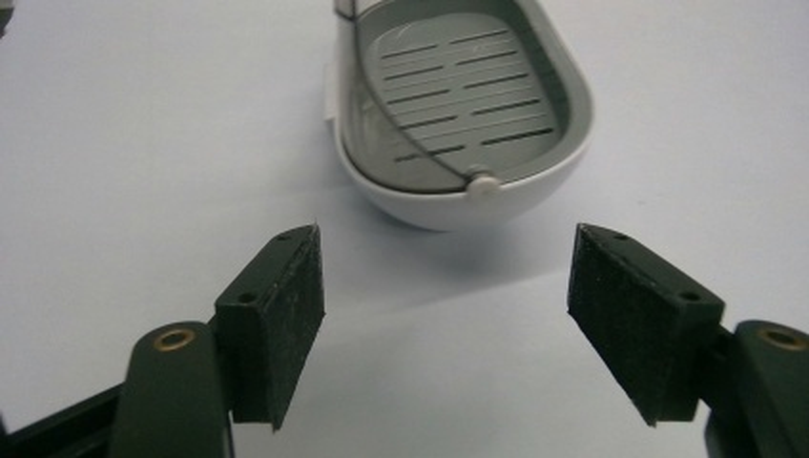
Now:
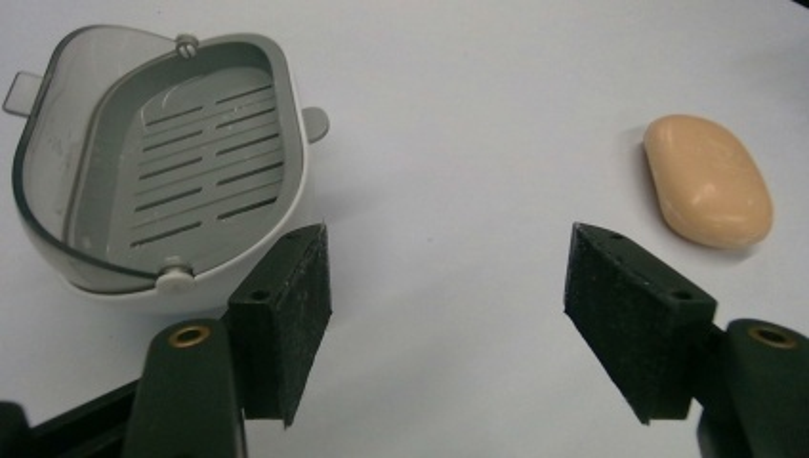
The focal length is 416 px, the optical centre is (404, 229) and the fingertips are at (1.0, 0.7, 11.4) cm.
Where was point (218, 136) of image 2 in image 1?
[461, 72]
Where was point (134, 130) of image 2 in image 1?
[371, 61]
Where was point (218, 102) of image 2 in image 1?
[452, 42]
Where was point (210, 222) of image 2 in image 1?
[474, 146]
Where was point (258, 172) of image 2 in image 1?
[514, 107]
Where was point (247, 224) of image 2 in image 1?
[517, 151]
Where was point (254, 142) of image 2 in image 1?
[503, 79]
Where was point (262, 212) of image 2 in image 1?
[532, 143]
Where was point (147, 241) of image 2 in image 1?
[412, 157]
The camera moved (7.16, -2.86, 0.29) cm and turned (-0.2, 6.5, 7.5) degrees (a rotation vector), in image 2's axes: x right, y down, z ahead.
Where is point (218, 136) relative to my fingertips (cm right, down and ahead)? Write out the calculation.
In image 1: (461, 72)
Lens distortion: small
With the camera's turn undone = (461, 72) rotated by (0.2, -6.5, -7.5) degrees = (393, 68)
Parallax in x = 393 - 218 = 175 px
Pixels from centre = 393 - 404 = -11 px
Depth = (focal length · move right - pixels from centre · move ahead) / parallax = (416 · 7.16 - (-11) · 0.29) / 175 = (2978.56 - (-3.19)) / 175 = 2981.75 / 175 = 17.0 cm
Right of the camera = (x - centre x) · depth / focal length = (218 - 404) · 17.0 / 416 = -7.6 cm
Down from the camera = (y - centre y) · depth / focal length = (136 - 229) · 17.0 / 416 = -3.8 cm
Offset = (right, down, depth) - fingertips = (-7.6, -3.8, 17.0) - (1.0, 0.7, 11.4) = (-8.6, -4.5, 5.6) cm
If I closed now, would that point be between the fingertips? no
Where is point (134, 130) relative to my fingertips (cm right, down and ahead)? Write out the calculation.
In image 1: (371, 61)
Lens distortion: small
With the camera's turn undone = (371, 61) rotated by (0.2, -6.5, -7.5) degrees = (301, 65)
Parallax in x = 301 - 134 = 167 px
Pixels from centre = 301 - 404 = -103 px
Depth = (focal length · move right - pixels from centre · move ahead) / parallax = (416 · 7.16 - (-103) · 0.29) / 167 = (2978.56 - (-29.87)) / 167 = 3008.43 / 167 = 18.0 cm
Right of the camera = (x - centre x) · depth / focal length = (134 - 404) · 18.0 / 416 = -11.7 cm
Down from the camera = (y - centre y) · depth / focal length = (130 - 229) · 18.0 / 416 = -4.3 cm
Offset = (right, down, depth) - fingertips = (-11.7, -4.3, 18.0) - (1.0, 0.7, 11.4) = (-12.7, -5.0, 6.6) cm
If I closed now, would that point be between the fingertips? no
